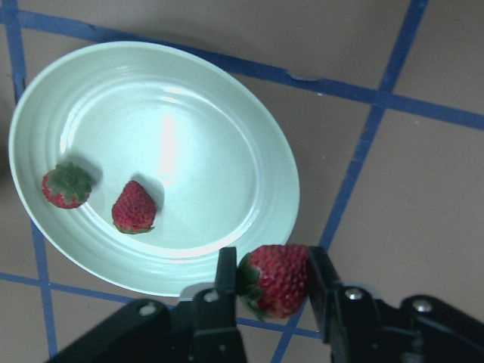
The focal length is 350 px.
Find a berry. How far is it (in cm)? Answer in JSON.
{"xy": [133, 211], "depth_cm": 24.9}
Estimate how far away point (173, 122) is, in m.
0.239
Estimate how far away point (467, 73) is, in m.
0.218
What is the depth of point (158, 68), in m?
0.212
